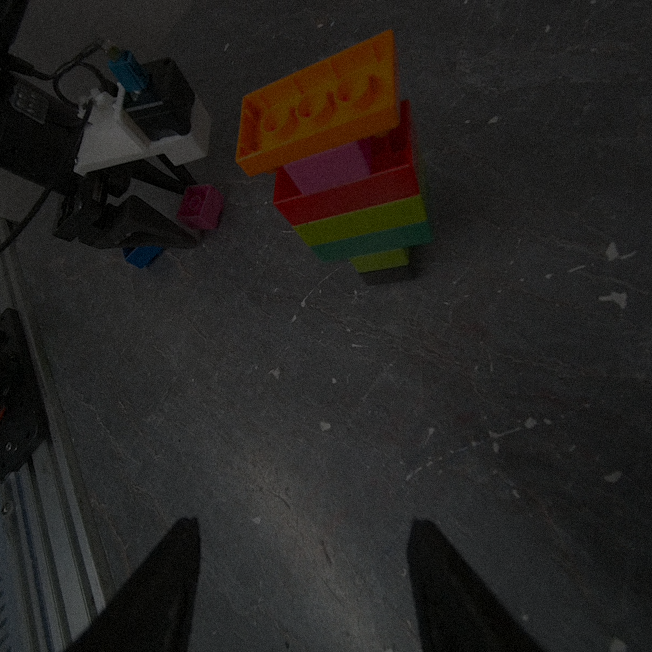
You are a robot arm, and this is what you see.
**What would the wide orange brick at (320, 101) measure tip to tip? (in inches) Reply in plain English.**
2.5 inches end to end.

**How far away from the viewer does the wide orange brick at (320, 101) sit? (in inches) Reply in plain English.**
Approximately 5.3 inches.

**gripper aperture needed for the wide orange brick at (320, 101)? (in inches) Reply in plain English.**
I'd estimate 1.3 inches.

